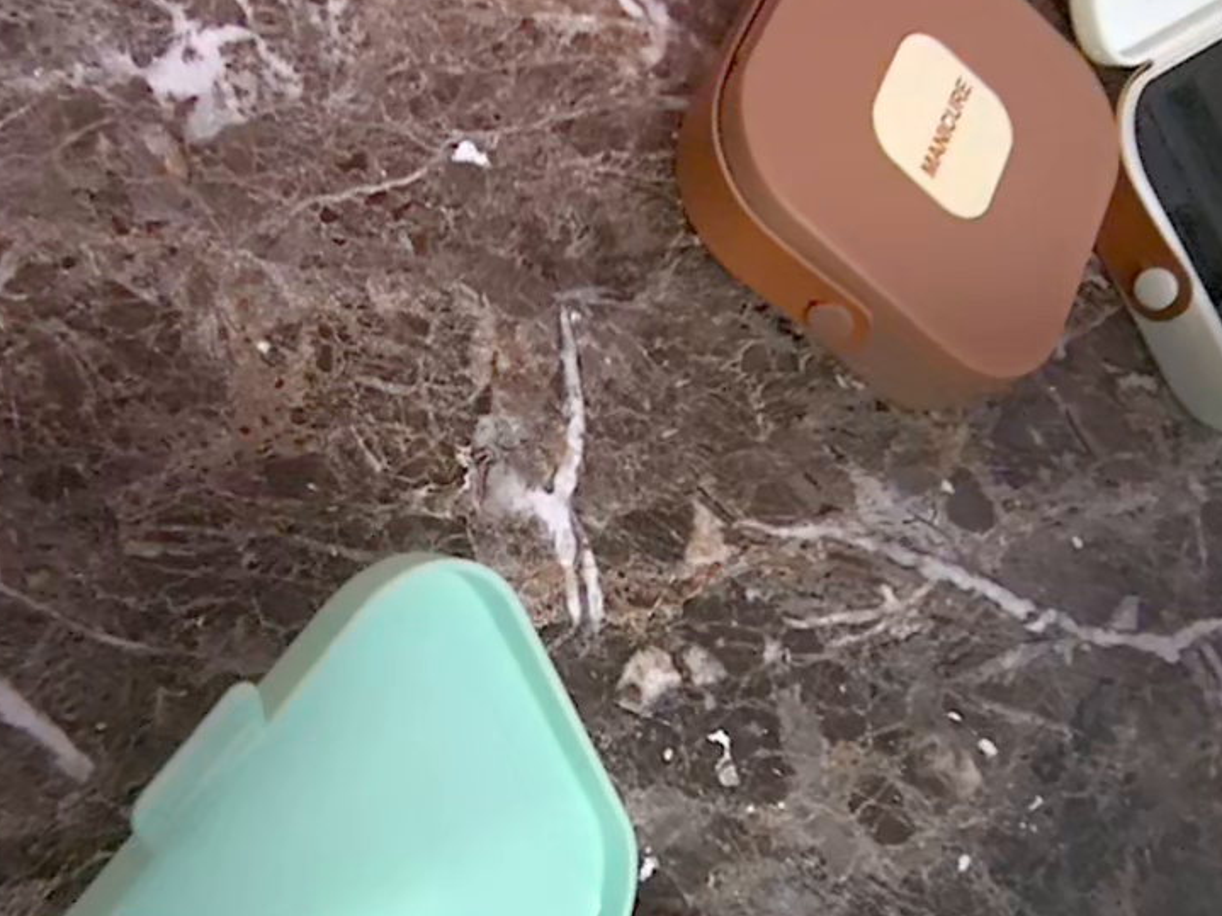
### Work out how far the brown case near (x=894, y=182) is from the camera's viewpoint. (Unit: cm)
28.0

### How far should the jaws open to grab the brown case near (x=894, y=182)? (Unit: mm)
109

